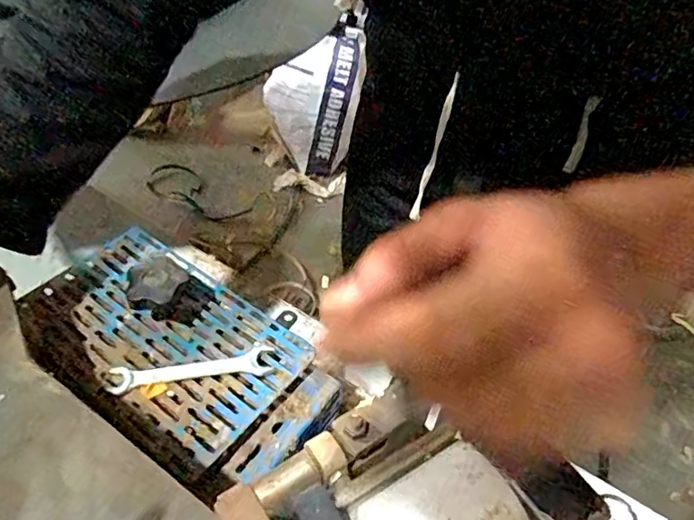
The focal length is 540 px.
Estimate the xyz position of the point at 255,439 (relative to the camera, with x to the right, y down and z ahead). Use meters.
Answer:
(-0.065, 0.127, 0.384)

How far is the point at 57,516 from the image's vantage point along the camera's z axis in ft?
0.89

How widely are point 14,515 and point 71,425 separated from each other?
1.98 inches

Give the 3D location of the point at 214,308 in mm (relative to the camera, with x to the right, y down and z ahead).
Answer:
(-109, 40, 449)

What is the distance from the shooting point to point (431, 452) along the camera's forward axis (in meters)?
0.24

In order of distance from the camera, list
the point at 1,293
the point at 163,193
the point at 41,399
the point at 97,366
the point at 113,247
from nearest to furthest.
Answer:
1. the point at 41,399
2. the point at 1,293
3. the point at 97,366
4. the point at 113,247
5. the point at 163,193

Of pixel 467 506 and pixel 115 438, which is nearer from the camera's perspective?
pixel 467 506

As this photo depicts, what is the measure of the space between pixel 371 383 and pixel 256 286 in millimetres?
1039

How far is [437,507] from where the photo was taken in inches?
8.69

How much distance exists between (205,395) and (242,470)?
59 mm

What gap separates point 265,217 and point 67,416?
1435 mm

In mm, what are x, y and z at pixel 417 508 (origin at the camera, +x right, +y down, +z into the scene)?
(28, 101, 221)

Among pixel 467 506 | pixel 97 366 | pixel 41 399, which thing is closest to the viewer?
pixel 467 506

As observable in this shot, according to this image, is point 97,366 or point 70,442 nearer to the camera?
point 70,442

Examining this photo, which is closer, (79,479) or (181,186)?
(79,479)

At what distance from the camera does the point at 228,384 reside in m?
0.40

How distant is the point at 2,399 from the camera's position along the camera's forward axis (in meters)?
0.31

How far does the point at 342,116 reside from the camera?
72.88 inches

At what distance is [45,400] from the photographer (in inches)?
12.36

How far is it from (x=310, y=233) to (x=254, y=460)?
4.477ft

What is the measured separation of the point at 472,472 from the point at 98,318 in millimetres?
325

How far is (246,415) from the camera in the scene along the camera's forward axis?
0.38 m

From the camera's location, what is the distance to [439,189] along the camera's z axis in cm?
63.9
